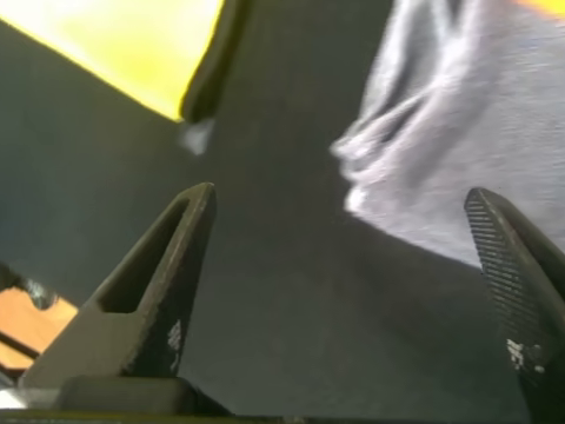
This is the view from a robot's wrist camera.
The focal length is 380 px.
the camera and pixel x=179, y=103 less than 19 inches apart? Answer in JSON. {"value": true}
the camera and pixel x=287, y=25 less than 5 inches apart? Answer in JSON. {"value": false}
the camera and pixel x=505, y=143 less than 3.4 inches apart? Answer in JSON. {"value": false}
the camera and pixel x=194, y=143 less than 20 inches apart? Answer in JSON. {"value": true}
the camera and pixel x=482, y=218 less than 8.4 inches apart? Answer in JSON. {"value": true}
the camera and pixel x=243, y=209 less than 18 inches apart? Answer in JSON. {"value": true}
